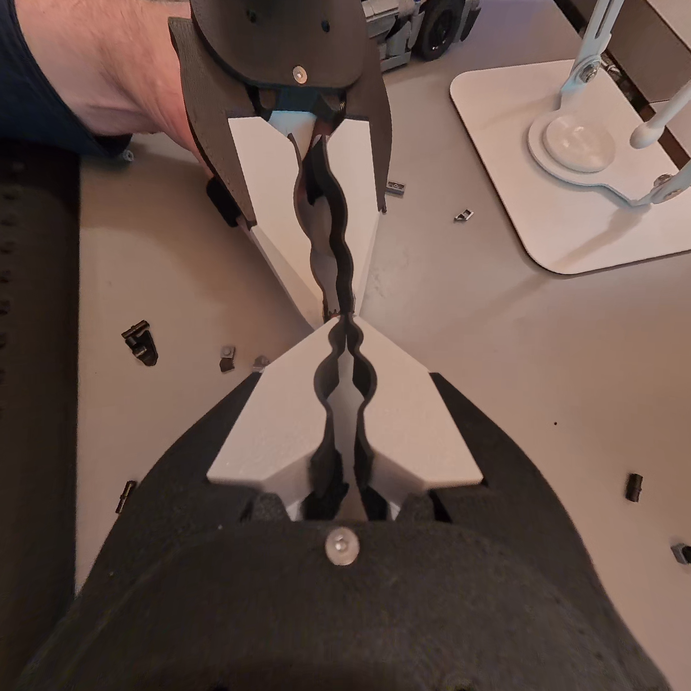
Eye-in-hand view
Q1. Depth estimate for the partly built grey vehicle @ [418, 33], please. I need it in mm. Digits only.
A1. 267

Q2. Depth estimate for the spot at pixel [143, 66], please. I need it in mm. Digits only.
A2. 137

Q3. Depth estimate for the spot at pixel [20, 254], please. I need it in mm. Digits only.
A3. 184

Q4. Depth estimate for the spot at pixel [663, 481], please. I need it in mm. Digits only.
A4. 180

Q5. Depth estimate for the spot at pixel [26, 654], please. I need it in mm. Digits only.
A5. 130

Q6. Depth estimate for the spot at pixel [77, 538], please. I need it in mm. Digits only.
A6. 157

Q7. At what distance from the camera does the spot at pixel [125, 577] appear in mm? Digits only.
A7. 49

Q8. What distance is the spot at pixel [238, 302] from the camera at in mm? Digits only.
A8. 203

